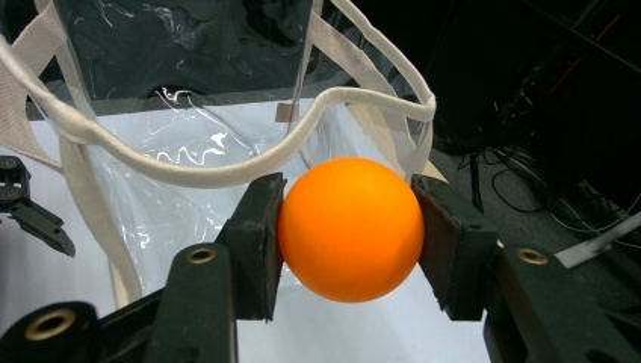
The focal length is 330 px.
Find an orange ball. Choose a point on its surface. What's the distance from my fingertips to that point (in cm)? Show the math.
Where the fingertips would meet: at (345, 206), depth ≈ 11.2 cm
Orange ball: at (349, 217), depth ≈ 8.4 cm
Forward = object depth - fingertip depth = 8.4 - 11.2 = -2.8 cm
Right of the fingertips ≈ -0.1 cm
Down from the fingertips ≈ 0.1 cm
Distance = √(forward² + right² + down²) = √((-2.8)² + (-0.1)² + 0.1²) = 2.8 cm
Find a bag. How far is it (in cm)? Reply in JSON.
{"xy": [212, 94], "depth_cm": 41.2}
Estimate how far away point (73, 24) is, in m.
0.261
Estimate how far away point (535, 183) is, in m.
1.583
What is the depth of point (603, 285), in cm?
126.1
